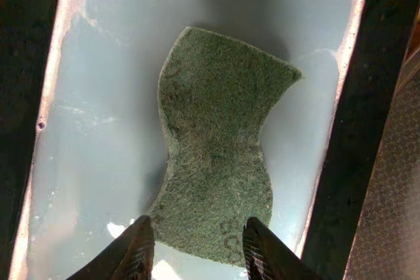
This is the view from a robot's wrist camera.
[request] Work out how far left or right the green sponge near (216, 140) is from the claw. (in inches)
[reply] Right 0.4 in
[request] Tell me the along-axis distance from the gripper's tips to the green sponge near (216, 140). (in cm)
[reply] 4.9 cm
